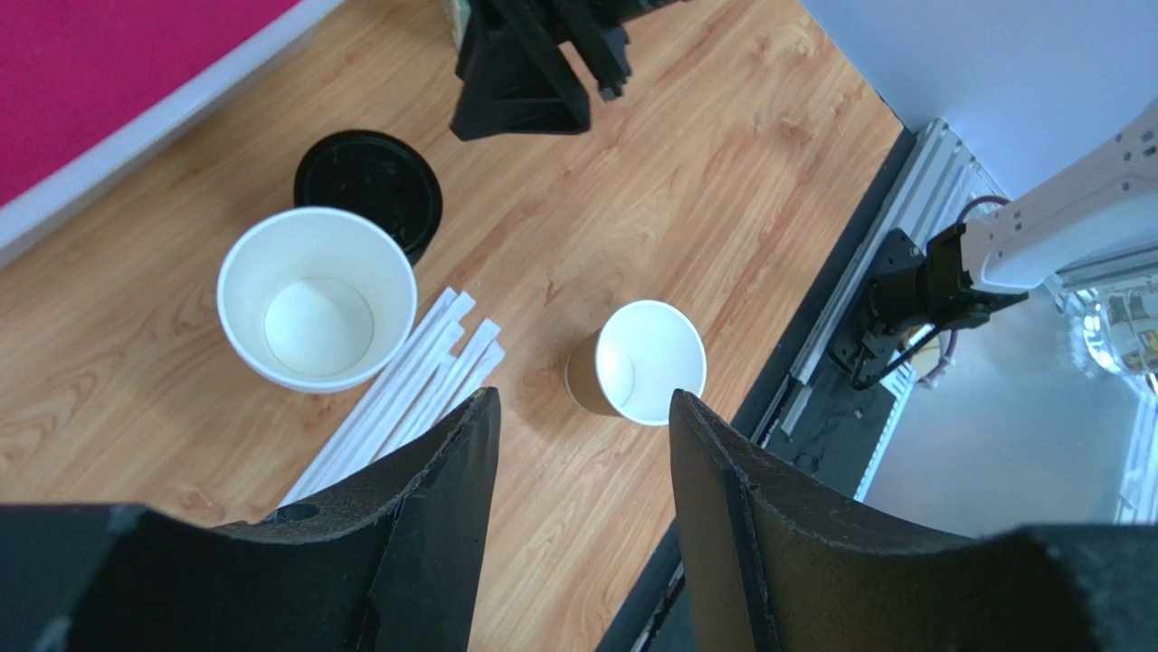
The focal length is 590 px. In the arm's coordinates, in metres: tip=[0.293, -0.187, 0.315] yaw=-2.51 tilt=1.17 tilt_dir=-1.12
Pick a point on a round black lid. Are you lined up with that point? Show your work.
Round black lid: at (364, 175)
Going straight down, the gripper lands at: (422, 455)
Gap right in the picture ~ -0.060 m
Gap up in the picture ~ 0.178 m
Picture right, in the arm's axes = (cos(yaw), sin(yaw)) = (cos(-2.51), sin(-2.51)) = (-0.807, -0.590)
Picture up, in the arm's axes = (-sin(yaw), cos(yaw)) = (0.590, -0.807)
Move = gap right * picture right + gap up * picture up = -0.060 * (-0.807, -0.590) + 0.178 * (0.590, -0.807) = (0.153, -0.108) m
Goal = tip + move = (0.293, -0.187) + (0.153, -0.108) = (0.446, -0.295) m
Length of the move = sqrt(0.153**2 + (-0.108)**2) = 0.187 m
Lined up (within 0.02 m)? 0.187 >= 0.02, so no
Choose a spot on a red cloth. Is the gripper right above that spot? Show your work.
Red cloth: at (98, 55)
Going straight down, the gripper lands at: (422, 455)
Gap right in the picture ~ -0.199 m
Gap up in the picture ~ 0.201 m
Picture right, in the arm's axes = (cos(yaw), sin(yaw)) = (cos(-2.51), sin(-2.51)) = (-0.807, -0.590)
Picture up, in the arm's axes = (-sin(yaw), cos(yaw)) = (0.590, -0.807)
Move = gap right * picture right + gap up * picture up = -0.199 * (-0.807, -0.590) + 0.201 * (0.590, -0.807) = (0.279, -0.045) m
Goal = tip + move = (0.293, -0.187) + (0.279, -0.045) = (0.572, -0.232) m
Length of the move = sqrt(0.279**2 + (-0.045)**2) = 0.283 m
Lined up (within 0.02 m)? 0.283 >= 0.02, so no
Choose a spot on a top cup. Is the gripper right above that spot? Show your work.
Top cup: at (315, 282)
Going straight down, the gripper lands at: (422, 455)
Gap right in the picture ~ -0.080 m
Gap up in the picture ~ 0.098 m
Picture right, in the arm's axes = (cos(yaw), sin(yaw)) = (cos(-2.51), sin(-2.51)) = (-0.807, -0.590)
Picture up, in the arm's axes = (-sin(yaw), cos(yaw)) = (0.590, -0.807)
Move = gap right * picture right + gap up * picture up = -0.080 * (-0.807, -0.590) + 0.098 * (0.590, -0.807) = (0.122, -0.032) m
Goal = tip + move = (0.293, -0.187) + (0.122, -0.032) = (0.415, -0.219) m
Length of the move = sqrt(0.122**2 + (-0.032)**2) = 0.126 m
Lined up (within 0.02 m)? 0.126 >= 0.02, so no
